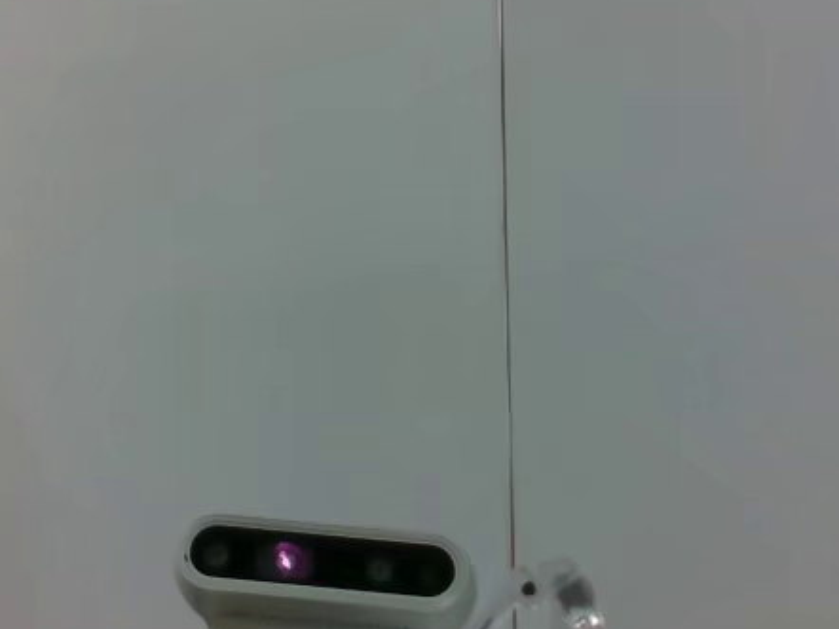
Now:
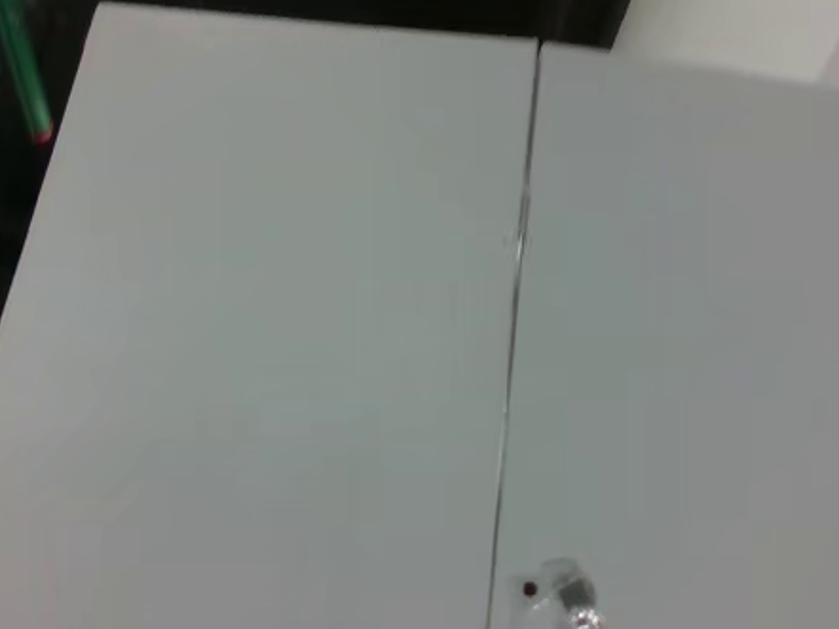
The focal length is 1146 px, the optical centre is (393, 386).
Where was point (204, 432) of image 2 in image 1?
[176, 48]
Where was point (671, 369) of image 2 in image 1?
out of view
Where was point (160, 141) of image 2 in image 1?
out of view
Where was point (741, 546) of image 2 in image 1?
[763, 82]
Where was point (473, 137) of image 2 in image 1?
out of view
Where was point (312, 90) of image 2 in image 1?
out of view
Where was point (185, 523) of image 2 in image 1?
[177, 149]
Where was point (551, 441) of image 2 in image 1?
out of view
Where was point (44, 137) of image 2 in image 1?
out of view
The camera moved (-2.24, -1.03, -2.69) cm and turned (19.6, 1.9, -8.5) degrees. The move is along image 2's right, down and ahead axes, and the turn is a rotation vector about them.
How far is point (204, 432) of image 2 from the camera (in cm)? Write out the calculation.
Match in image 1: (176, 48)
Lens distortion: small
Without the rotation = (176, 48) rotated by (-19.6, -1.9, 8.5) degrees = (169, 417)
Parallax in x = 169 - 204 = -35 px
Pixels from centre = 169 - 393 = -224 px
Depth = (focal length · move right - pixels from centre · move ahead) / parallax = (1146 · (-2.24) - (-224) · (-2.69)) / (-35) = (-2567.04 - 602.56) / (-35) = -3169.6 / (-35) = 90.6 cm
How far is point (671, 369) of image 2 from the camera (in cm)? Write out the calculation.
Match in image 1: out of view, so can't triangulate
Estimated depth ≈ 96.7 cm
